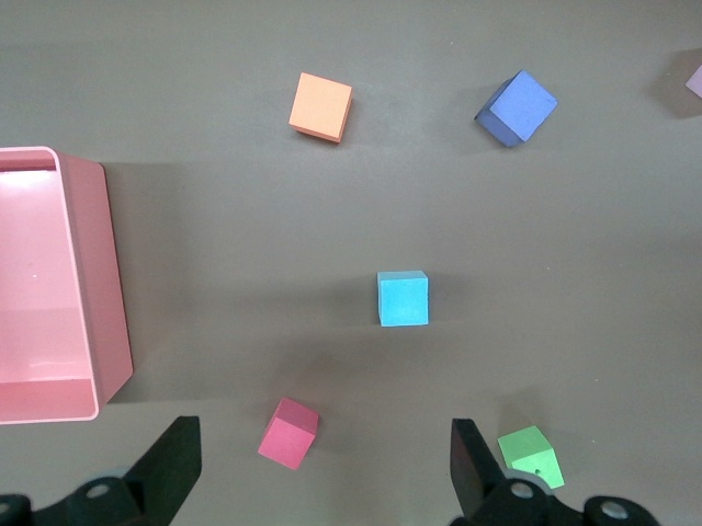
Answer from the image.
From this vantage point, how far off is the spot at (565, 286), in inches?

23.3 inches

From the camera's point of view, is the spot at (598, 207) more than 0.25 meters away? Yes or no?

yes

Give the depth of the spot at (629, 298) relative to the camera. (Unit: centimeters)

59.7 centimeters

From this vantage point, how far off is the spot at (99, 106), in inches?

21.3 inches

